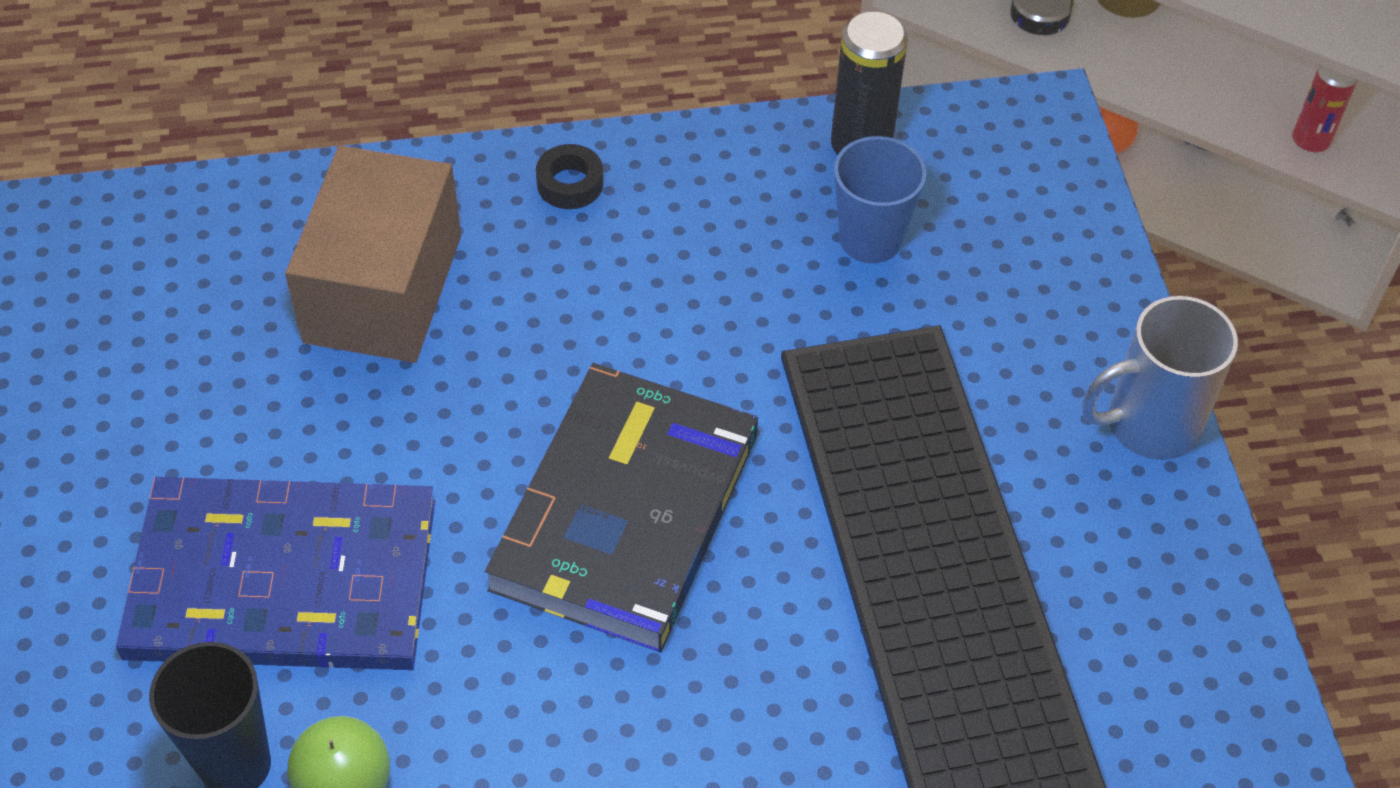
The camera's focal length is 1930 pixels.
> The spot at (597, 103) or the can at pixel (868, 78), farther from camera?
the spot at (597, 103)
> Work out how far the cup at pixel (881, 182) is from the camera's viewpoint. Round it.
1.6m
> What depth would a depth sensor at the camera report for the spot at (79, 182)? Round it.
1.6m
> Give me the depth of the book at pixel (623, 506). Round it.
1.4m
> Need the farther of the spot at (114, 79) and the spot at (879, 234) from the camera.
the spot at (114, 79)
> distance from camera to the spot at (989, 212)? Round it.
1.6m
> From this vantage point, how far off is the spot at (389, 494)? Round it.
1.4m
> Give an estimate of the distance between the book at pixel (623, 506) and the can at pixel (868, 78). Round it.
0.4m
